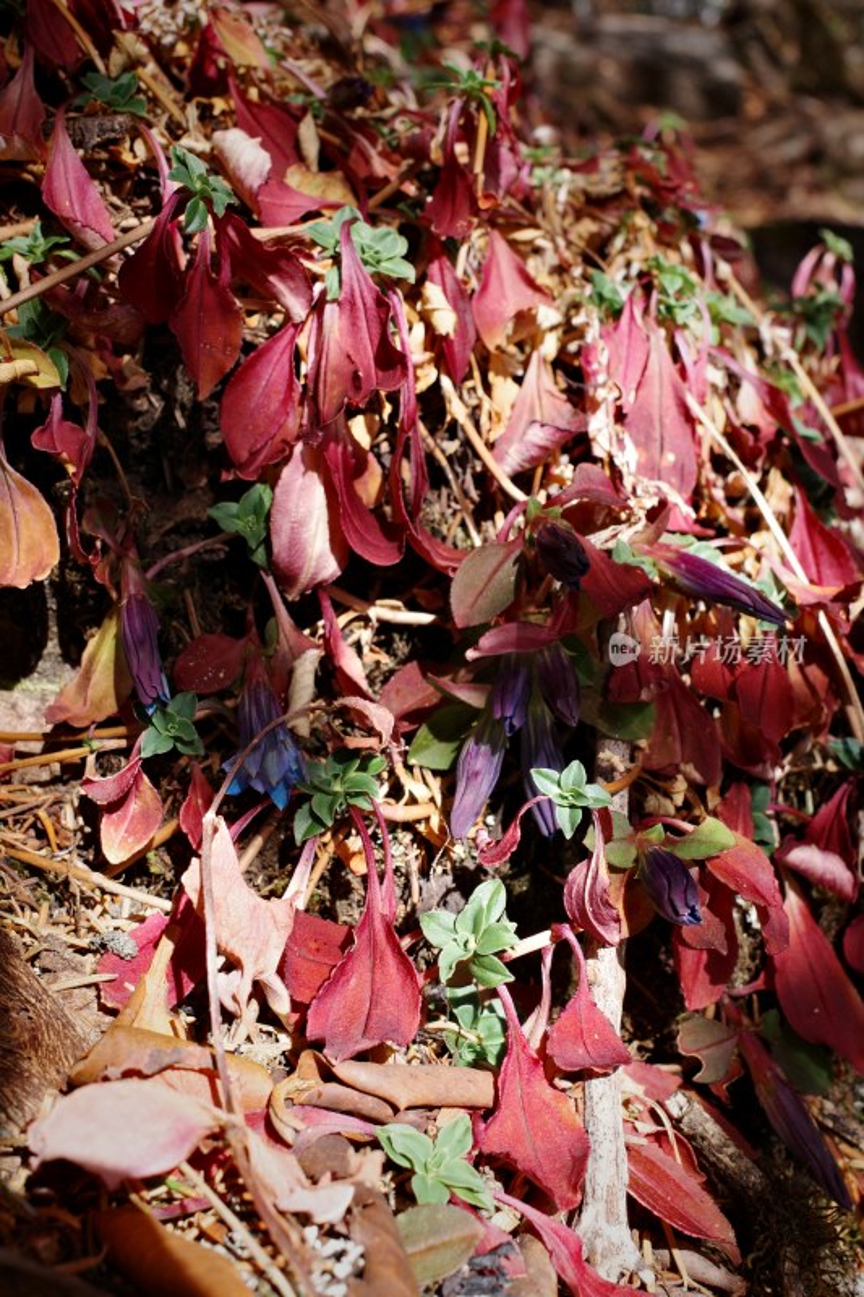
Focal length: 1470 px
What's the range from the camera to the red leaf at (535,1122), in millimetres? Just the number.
330
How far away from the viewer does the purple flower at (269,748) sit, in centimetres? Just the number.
35.7
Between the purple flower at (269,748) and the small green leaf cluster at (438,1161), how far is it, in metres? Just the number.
0.103
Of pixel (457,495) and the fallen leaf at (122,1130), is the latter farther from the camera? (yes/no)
no
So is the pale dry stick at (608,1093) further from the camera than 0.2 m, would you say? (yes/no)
yes
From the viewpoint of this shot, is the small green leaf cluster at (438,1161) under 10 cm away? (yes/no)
no
